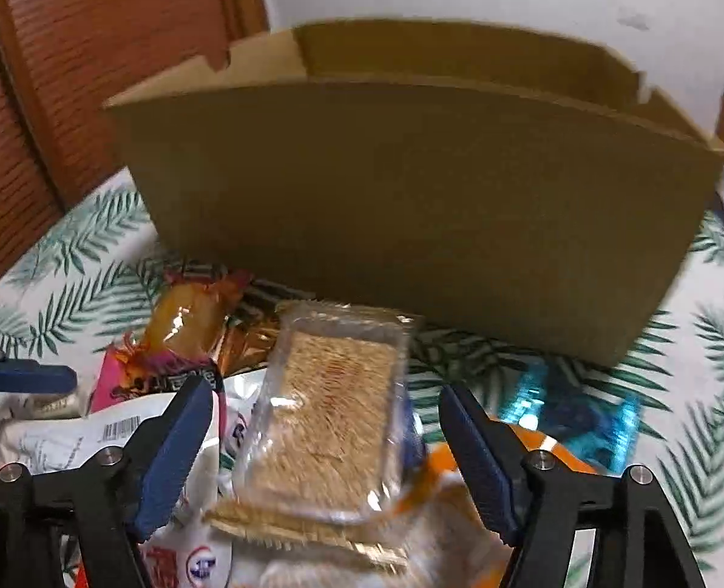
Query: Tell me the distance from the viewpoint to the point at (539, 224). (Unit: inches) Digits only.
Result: 4.9
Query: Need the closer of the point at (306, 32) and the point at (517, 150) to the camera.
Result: point at (517, 150)
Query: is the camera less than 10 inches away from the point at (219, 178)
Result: Yes
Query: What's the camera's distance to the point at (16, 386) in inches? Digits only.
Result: 5.0
